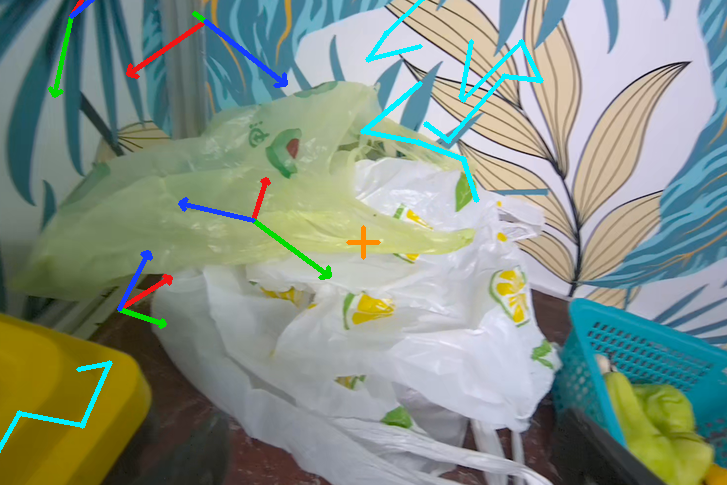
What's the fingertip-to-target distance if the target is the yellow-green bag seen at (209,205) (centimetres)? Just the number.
23.0
